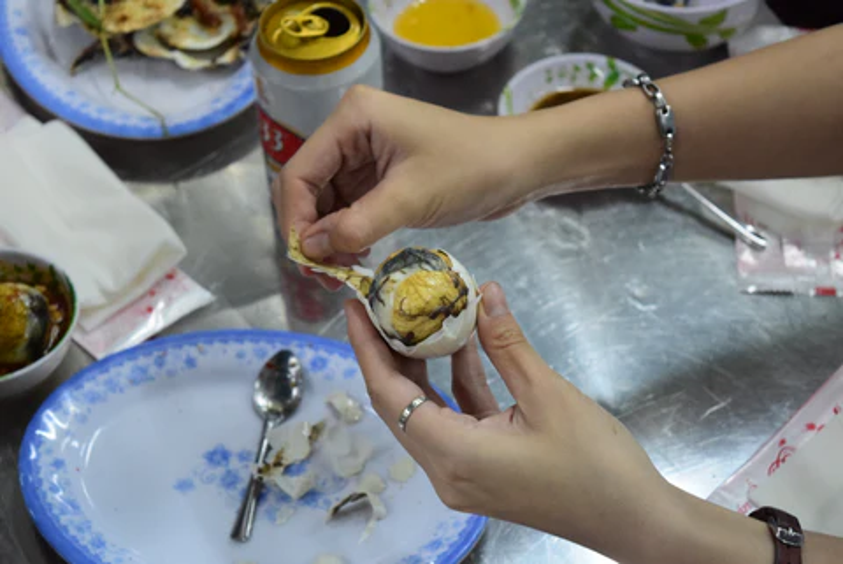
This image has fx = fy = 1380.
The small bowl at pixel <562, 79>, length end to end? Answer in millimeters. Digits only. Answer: 96
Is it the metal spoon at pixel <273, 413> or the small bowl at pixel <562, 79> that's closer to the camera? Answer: metal spoon
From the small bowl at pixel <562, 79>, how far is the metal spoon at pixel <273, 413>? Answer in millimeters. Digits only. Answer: 313
